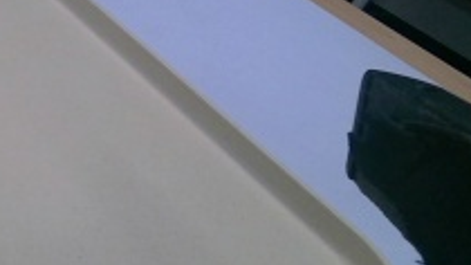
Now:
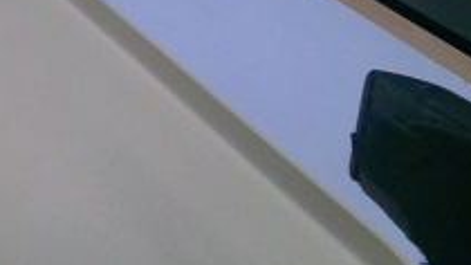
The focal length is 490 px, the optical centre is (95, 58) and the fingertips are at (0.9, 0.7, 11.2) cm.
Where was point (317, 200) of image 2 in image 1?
[299, 199]
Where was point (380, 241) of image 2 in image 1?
[360, 239]
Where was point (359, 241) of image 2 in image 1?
[339, 238]
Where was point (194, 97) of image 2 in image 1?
[183, 99]
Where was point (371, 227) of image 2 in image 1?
[351, 226]
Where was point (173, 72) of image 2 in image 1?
[164, 75]
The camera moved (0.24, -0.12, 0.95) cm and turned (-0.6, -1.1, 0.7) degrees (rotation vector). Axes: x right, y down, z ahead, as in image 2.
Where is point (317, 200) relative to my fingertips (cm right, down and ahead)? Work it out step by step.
Match in image 1: (299, 199)
Lens distortion: small
Corrected for the turn = (299, 199) rotated by (0.6, 1.1, -0.7) degrees = (311, 192)
Shift in y = 192 - 200 = -8 px, too small to triangulate
Depth ≈ 20.5 cm
Right of the camera = (x - centre x) * depth / focal length = (317 - 95) * 20.5 / 490 = 9.3 cm
Down from the camera = (y - centre y) * depth / focal length = (200 - 58) * 20.5 / 490 = 5.9 cm
Offset = (right, down, depth) - fingertips = (9.3, 5.9, 20.5) - (0.9, 0.7, 11.2) = (8.4, 5.2, 9.3) cm
Between the fingers? no
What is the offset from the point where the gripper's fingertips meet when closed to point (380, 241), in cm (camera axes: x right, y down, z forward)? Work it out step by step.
Match in image 1: (360, 239)
Lens distortion: small
Corrected for the turn = (360, 239) rotated by (0.6, 1.1, -0.7) degrees = (373, 232)
Shift in y = 232 - 241 = -9 px, too small to triangulate
Depth ≈ 19.2 cm
Right of the camera ≈ 11.3 cm
Down from the camera ≈ 7.3 cm
Offset = (right, down, depth) - fingertips = (11.3, 7.3, 19.2) - (0.9, 0.7, 11.2) = (10.4, 6.6, 8.0) cm
Between the fingers? no
